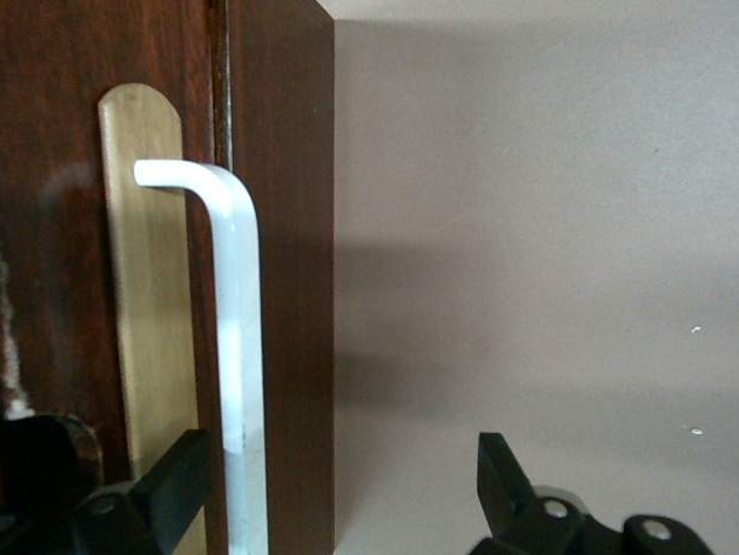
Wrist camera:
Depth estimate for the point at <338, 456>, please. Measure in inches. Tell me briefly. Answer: 12.0 inches or so.
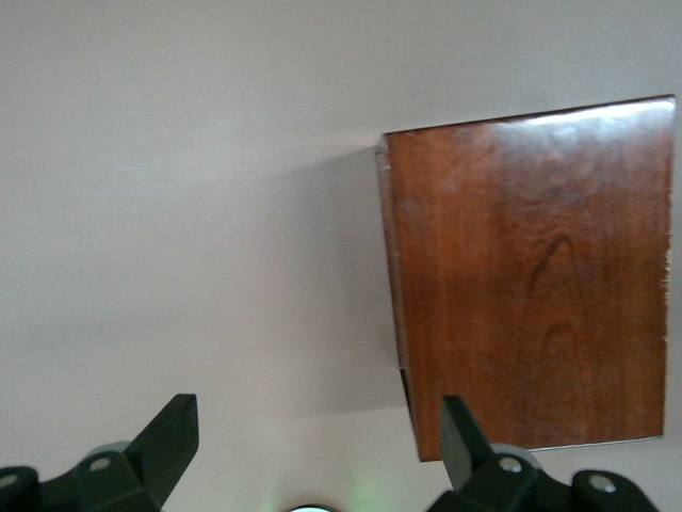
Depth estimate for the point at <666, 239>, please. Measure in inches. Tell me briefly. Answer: 15.2 inches or so.
